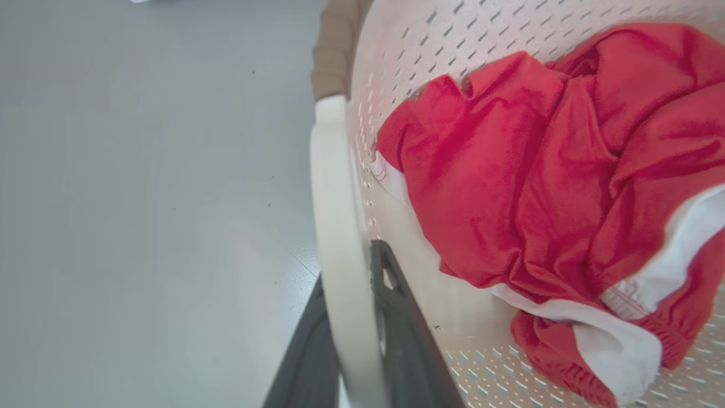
1. is the spot at (x=434, y=27) behind the spot at (x=46, y=324) depth-wise
no
2. Estimate the real-world distance between the spot at (x=46, y=324) and the spot at (x=133, y=173). In centimeters, please.
My estimate is 12.7 centimetres.
3. Determine the distance from the spot at (x=304, y=224) to the spot at (x=259, y=387). In centimeters, please.
Best guess: 12.1 centimetres.
4. Quick check: how far is the spot at (x=434, y=27) from the spot at (x=610, y=358), in centimeters?
Roughly 16.6 centimetres.
5. What's the distance to the spot at (x=313, y=268) from the camera position, in centimeters?
Roughly 21.6 centimetres.
